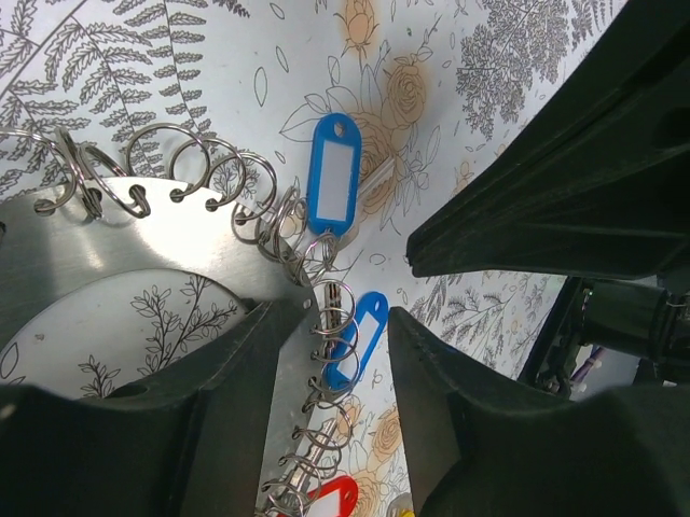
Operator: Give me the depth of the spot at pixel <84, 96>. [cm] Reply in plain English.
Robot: Somewhere near 11.0 cm.
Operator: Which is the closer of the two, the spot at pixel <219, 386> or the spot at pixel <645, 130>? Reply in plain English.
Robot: Should be the spot at pixel <219, 386>.
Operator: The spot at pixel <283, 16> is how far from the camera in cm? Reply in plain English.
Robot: That's 14.4 cm.
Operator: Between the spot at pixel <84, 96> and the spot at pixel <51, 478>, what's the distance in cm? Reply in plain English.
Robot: Estimated: 10.4 cm.
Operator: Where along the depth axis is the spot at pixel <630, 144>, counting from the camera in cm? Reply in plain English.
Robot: I'd say 10.0 cm.
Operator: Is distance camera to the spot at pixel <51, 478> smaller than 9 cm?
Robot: Yes
